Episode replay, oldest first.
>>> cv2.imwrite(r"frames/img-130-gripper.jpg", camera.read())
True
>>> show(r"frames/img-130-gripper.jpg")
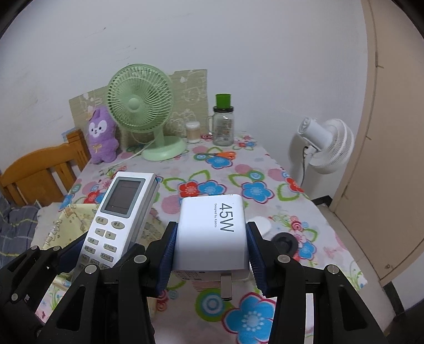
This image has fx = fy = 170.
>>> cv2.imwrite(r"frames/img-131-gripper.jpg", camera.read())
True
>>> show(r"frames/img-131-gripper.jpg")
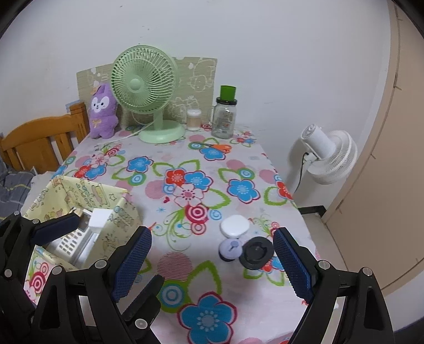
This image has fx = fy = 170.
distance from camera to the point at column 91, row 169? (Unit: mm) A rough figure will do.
418 mm
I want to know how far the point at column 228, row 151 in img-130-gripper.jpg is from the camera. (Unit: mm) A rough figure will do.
593 mm
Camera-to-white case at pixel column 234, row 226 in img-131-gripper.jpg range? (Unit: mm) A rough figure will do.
300 mm
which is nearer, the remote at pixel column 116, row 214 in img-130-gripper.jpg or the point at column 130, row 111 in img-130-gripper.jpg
the remote at pixel column 116, row 214 in img-130-gripper.jpg
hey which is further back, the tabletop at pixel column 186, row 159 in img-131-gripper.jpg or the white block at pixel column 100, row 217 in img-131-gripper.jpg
the tabletop
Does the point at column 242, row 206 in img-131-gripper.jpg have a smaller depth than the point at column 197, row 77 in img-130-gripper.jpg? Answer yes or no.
yes
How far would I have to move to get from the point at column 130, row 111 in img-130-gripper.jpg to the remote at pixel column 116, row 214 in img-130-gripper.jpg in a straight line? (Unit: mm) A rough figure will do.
395 mm
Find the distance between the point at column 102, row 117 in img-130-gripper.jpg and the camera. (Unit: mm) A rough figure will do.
539 mm
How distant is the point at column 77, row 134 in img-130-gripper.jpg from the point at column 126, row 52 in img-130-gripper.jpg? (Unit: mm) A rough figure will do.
385 mm
